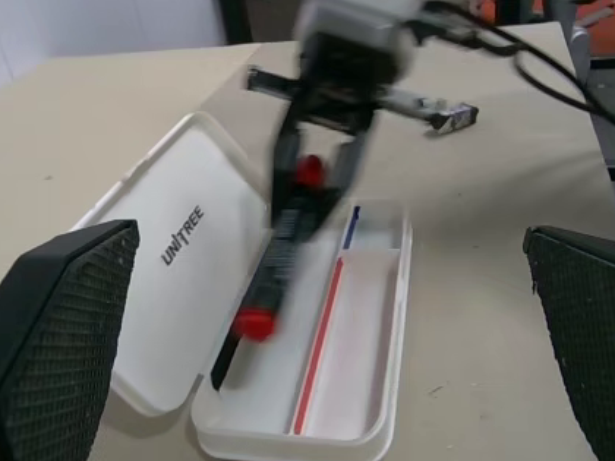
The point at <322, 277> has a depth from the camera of 34.1 cm.
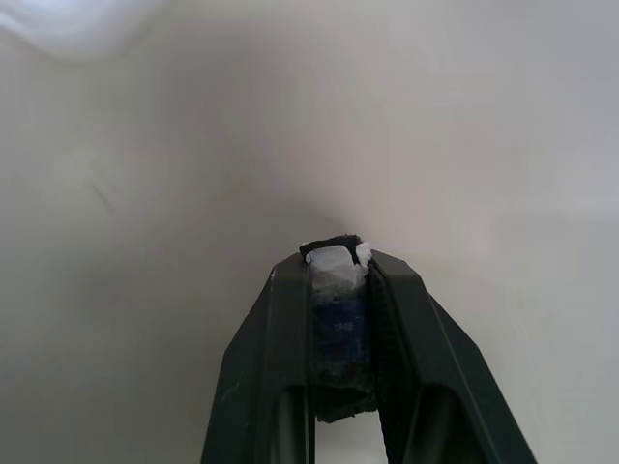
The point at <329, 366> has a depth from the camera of 7.6 cm.
